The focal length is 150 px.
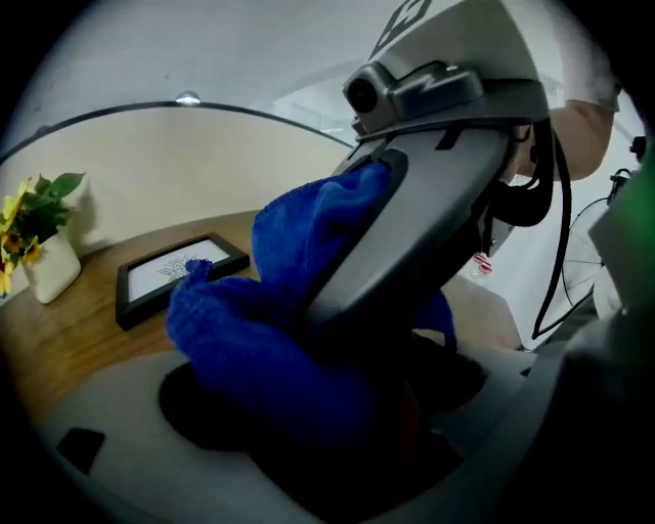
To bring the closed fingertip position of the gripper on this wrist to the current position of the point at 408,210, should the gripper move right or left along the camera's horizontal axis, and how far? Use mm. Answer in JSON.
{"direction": "right", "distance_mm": 17}

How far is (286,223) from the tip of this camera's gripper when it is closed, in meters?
0.085

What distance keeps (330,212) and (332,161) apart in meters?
0.615

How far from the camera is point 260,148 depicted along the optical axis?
33.4 cm

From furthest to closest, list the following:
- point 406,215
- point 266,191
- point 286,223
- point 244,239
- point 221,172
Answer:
point 266,191 → point 221,172 → point 244,239 → point 286,223 → point 406,215

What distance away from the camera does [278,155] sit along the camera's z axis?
0.383m

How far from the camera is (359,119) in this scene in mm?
90

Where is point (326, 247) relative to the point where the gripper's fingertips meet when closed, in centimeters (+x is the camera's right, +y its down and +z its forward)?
(-1.0, -5.8, -5.2)

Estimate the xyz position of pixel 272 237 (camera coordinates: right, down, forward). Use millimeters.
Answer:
(-32, -12, 79)

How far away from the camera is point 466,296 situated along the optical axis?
0.631 ft

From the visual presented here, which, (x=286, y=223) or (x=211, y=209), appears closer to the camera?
(x=286, y=223)

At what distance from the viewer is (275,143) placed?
1.175 ft

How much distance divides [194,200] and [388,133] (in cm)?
40.0

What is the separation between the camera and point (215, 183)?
0.292m

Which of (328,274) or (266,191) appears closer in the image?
(328,274)

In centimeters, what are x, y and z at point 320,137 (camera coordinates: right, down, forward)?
(-3.9, -42.8, 45.7)

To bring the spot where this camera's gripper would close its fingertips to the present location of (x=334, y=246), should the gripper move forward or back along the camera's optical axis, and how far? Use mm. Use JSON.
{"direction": "back", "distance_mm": 53}

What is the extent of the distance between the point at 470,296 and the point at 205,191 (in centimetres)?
56.4

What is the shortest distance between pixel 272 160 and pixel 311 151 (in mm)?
153

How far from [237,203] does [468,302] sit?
20.78 inches

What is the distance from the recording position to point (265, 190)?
40.4 cm

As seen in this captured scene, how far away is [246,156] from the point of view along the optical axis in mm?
316

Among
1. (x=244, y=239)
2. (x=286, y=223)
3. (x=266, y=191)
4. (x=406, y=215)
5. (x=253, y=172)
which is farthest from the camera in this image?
(x=266, y=191)

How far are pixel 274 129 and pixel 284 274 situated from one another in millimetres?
470

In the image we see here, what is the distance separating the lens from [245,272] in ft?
0.560

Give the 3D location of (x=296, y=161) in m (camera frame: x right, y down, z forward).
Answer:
(-0.113, -0.312, 0.433)

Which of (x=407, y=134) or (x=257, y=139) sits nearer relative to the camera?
(x=407, y=134)
